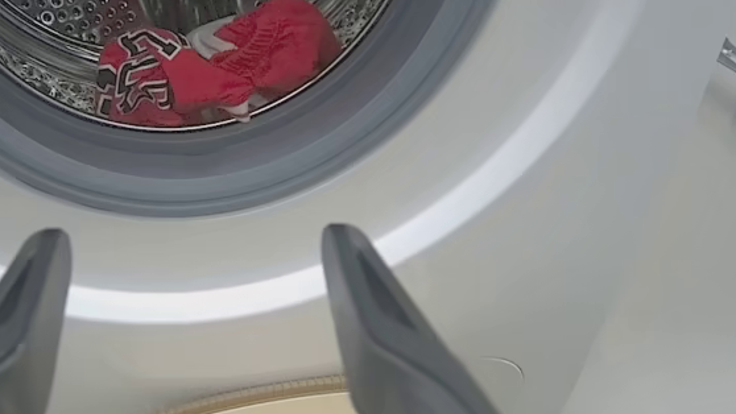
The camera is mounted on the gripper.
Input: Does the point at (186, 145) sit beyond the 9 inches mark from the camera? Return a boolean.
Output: true
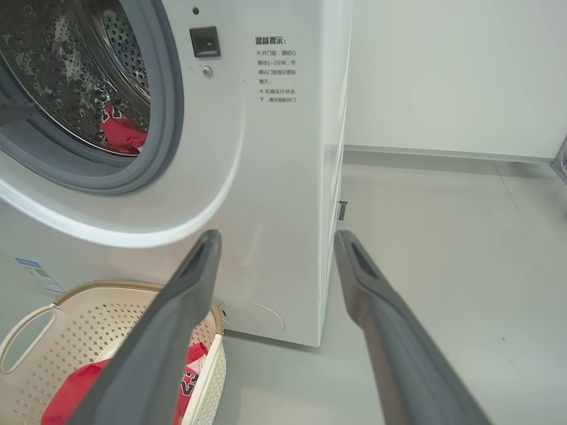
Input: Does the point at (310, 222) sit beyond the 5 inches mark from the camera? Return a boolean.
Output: true
